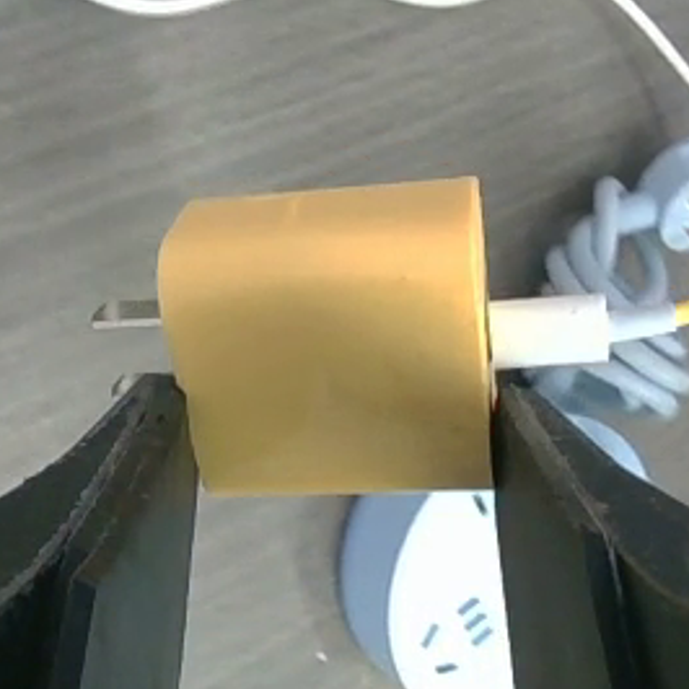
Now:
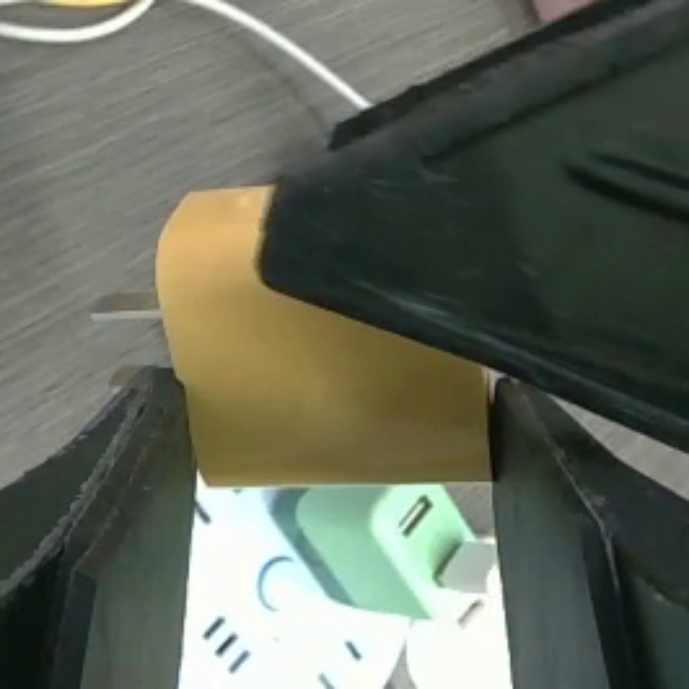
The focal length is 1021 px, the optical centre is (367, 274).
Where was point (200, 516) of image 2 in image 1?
[479, 508]
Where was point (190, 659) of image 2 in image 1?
[440, 631]
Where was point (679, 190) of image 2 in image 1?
out of view
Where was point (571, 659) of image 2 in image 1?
on the gripper
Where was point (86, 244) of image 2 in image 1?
hidden
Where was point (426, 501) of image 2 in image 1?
out of view
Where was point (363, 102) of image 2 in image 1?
out of view
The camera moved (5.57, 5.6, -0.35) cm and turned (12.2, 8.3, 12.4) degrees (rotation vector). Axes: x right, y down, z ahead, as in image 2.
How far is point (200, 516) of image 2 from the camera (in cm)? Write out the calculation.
Same point in image 1: (479, 508)
Lens distortion: small
With the camera's turn undone = (479, 508) rotated by (-12.2, -8.3, -12.4) degrees = (409, 731)
Disparity in y = 731 - 516 = 215 px
Pixels from centre = 731 - 274 = 457 px
Depth = (focal length × move down - pixels from centre × move ahead) / disparity = (1021 × 5.6 - 457 × (-0.35)) / 215 = (5717.6 - (-159.95)) / 215 = 5877.55 / 215 = 27.3 cm
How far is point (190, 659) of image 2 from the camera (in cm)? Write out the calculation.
Same point in image 1: (440, 631)
Lens distortion: small
With the camera's turn undone = (440, 631) rotated by (-12.2, -8.3, -12.4) degrees = (400, 884)
Disparity in y = 884 - 659 = 225 px
Pixels from centre = 884 - 274 = 610 px
Depth = (focal length × move down - pixels from centre × move ahead) / disparity = (1021 × 5.6 - 610 × (-0.35)) / 225 = (5717.6 - (-213.5)) / 225 = 5931.1 / 225 = 26.4 cm
